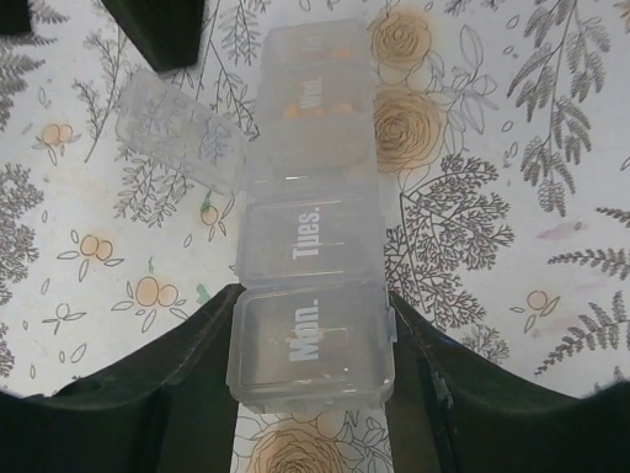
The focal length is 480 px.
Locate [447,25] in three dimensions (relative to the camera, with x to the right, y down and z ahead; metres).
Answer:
(0.058, -0.092, 0.211)

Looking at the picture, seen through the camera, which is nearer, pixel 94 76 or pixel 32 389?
pixel 32 389

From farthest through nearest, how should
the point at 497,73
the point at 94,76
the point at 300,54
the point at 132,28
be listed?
the point at 94,76 > the point at 497,73 > the point at 300,54 > the point at 132,28

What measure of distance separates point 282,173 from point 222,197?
73mm

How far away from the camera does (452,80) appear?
0.206m

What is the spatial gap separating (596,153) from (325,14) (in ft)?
0.431

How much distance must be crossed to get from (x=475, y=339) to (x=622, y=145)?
3.81 inches

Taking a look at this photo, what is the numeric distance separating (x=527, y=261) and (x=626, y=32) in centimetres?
10.5

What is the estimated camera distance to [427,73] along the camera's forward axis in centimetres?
20.9

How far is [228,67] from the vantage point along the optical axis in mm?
224

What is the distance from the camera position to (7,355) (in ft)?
0.710

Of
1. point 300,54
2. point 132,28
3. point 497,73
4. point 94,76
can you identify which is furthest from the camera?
point 94,76

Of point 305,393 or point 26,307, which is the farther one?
point 26,307

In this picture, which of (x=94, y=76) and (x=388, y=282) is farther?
(x=94, y=76)

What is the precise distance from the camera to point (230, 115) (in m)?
0.220

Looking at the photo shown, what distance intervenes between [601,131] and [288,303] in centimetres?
15.4

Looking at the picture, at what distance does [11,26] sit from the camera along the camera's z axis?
0.137m

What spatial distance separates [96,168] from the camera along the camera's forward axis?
0.226m

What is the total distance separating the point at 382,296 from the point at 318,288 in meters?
0.016

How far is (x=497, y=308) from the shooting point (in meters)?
0.187

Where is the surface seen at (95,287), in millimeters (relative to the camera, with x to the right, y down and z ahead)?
(-98, 23, 216)

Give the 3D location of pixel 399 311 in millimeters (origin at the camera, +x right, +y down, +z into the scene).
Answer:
(21, 19, 120)

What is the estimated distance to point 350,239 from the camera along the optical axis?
126 mm
